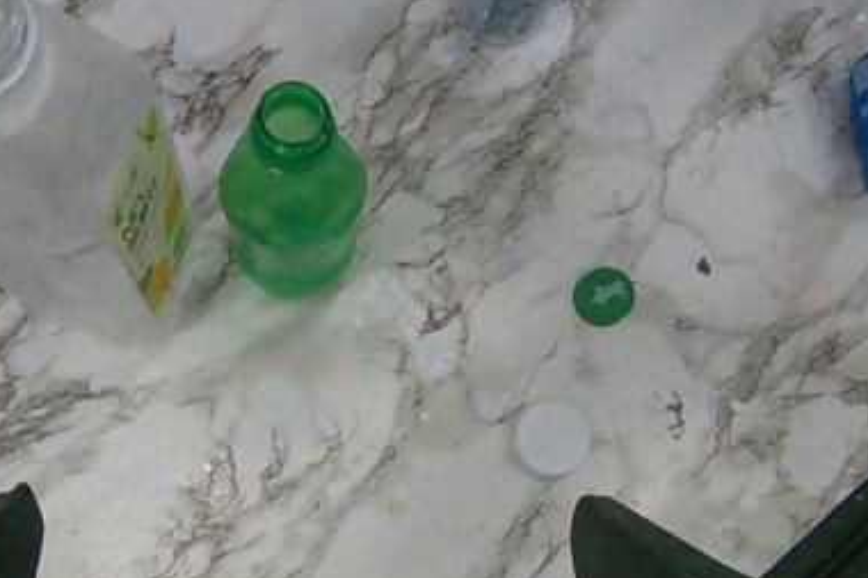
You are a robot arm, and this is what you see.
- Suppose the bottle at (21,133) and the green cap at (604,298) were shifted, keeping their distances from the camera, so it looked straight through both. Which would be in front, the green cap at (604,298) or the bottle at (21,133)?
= the bottle
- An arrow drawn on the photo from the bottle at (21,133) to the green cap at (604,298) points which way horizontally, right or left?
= right
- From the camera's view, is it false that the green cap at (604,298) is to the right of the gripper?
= no
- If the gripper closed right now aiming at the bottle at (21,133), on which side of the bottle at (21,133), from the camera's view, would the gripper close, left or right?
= right
